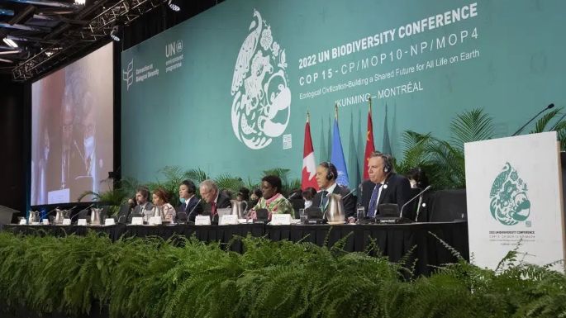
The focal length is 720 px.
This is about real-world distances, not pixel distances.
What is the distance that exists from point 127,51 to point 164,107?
1.53 meters

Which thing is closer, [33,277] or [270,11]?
[33,277]

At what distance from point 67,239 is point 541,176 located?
2.29 m

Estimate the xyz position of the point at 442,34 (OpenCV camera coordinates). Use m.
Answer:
(1.34, -1.05, 6.01)

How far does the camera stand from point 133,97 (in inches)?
437

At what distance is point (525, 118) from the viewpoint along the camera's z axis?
5367 millimetres

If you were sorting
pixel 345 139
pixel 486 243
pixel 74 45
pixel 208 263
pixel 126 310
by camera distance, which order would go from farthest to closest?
pixel 74 45, pixel 345 139, pixel 486 243, pixel 126 310, pixel 208 263

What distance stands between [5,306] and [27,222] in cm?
485

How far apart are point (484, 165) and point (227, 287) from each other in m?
1.70

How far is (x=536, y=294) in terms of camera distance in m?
1.45

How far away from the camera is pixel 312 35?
24.7 ft

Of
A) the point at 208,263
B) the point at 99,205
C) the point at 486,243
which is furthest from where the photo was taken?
the point at 99,205

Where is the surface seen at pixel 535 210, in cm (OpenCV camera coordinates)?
(107, 22, 305)

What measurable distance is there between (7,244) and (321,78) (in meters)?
3.91

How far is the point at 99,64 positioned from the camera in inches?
455

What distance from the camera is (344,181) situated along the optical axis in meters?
6.93

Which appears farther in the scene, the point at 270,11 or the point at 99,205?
the point at 99,205

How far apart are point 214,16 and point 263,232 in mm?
5600

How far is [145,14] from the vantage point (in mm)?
11055

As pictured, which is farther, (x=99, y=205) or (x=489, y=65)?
(x=99, y=205)

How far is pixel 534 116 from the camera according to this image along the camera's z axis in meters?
5.27

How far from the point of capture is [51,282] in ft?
10.7

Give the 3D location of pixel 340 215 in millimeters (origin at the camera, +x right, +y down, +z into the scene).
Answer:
(313, 308, 3934)
